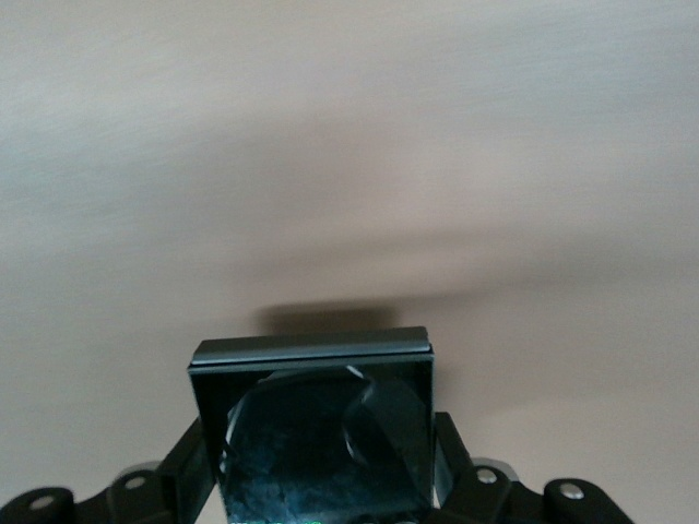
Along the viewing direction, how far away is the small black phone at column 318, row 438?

The depth is 13.0cm.

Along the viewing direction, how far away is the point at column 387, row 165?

The depth is 13.2cm.

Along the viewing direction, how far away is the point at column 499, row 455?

The depth is 17.3cm.

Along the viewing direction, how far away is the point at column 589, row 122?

The depth is 12.8cm.

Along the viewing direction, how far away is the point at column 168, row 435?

The depth is 16.9cm.

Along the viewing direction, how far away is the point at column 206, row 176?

The depth is 13.3cm.

